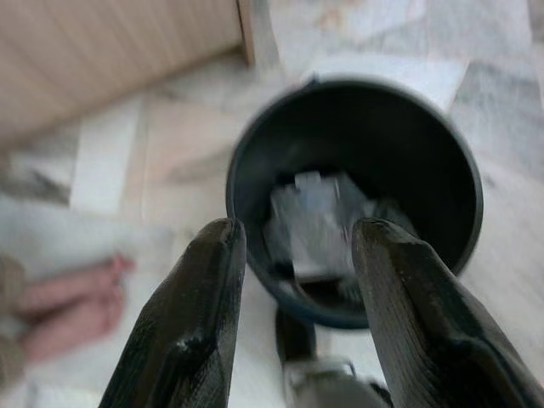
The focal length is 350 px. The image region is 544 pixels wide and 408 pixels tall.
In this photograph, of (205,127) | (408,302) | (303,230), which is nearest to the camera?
(408,302)

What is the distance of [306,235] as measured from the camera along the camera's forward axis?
56.8cm

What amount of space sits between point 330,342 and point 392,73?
1.851ft

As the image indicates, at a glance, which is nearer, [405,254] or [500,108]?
[405,254]

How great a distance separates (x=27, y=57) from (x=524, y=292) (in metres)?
0.909

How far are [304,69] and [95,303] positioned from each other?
0.622 metres

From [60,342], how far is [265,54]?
68.1 centimetres

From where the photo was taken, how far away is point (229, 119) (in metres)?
0.735

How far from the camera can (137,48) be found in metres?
0.586

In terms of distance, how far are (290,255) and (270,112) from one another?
0.250m

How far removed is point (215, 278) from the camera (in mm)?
67

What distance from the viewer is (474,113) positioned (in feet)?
2.367

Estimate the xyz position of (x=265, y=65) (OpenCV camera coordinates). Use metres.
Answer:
(-0.016, -0.296, 0.757)

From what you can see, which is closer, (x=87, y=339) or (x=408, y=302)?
(x=408, y=302)

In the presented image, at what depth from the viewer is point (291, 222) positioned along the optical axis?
585 mm

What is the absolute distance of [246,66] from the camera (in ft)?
2.497

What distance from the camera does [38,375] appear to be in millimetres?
608

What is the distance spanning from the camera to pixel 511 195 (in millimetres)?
675

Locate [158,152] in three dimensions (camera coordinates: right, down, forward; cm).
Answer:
(-23.6, -10.1, 71.6)

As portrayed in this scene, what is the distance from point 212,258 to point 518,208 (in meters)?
0.772

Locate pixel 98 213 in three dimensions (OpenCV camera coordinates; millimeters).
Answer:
(-345, 24, 684)

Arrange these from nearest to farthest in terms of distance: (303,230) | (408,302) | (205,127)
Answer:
1. (408,302)
2. (303,230)
3. (205,127)

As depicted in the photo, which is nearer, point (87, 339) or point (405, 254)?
point (405, 254)
